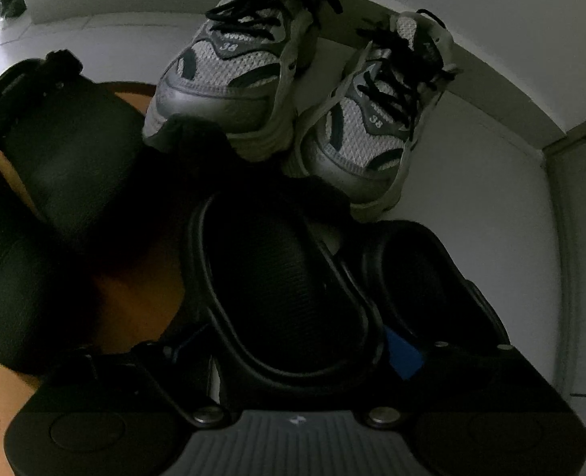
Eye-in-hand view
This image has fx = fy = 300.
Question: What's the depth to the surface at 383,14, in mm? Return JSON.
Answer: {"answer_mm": 257}

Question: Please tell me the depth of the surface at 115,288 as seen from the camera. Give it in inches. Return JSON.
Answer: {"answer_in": 7.4}

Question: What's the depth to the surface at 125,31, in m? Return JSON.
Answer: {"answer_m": 0.254}

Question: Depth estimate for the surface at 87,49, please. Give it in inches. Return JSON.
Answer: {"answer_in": 9.3}

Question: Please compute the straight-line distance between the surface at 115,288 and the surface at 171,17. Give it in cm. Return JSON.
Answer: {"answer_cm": 32.2}

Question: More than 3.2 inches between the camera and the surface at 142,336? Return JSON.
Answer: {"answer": true}

